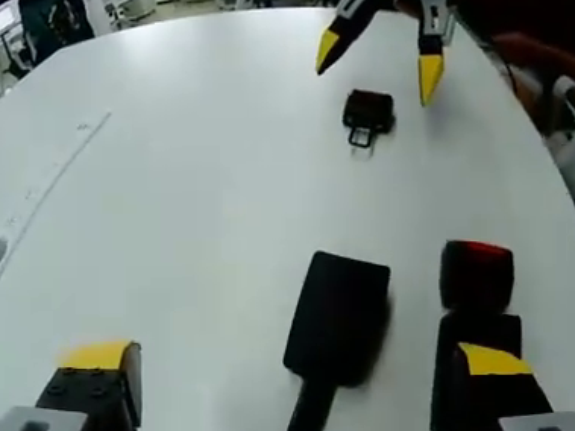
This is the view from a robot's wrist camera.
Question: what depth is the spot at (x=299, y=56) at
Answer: 44 centimetres

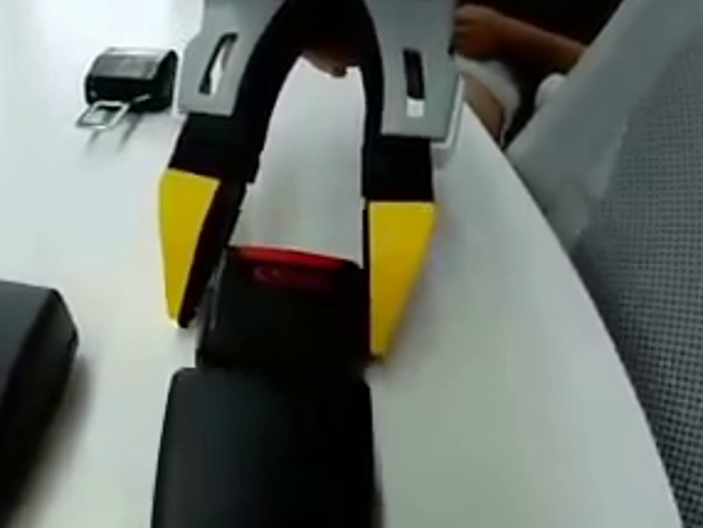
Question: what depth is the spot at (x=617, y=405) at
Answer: 18 centimetres

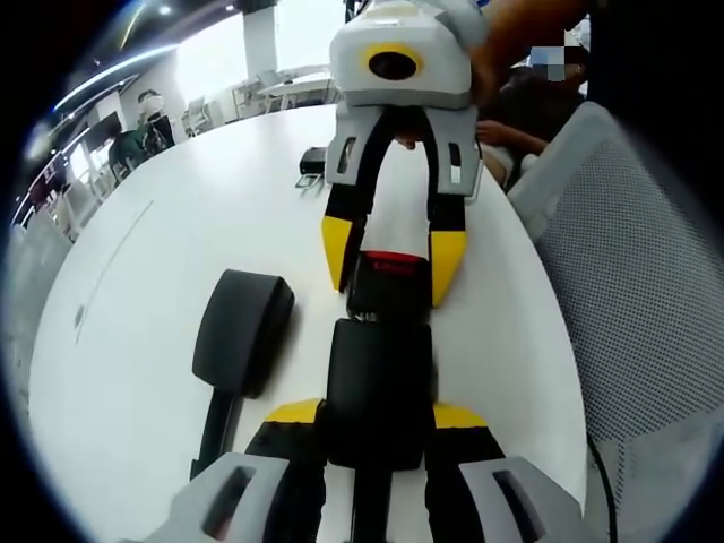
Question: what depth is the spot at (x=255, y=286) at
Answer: 13 centimetres

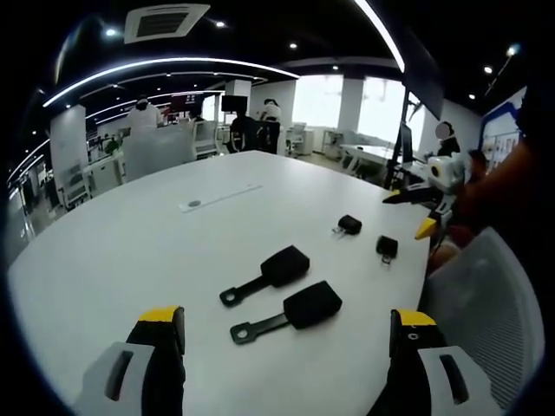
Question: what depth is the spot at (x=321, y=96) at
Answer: 412 centimetres

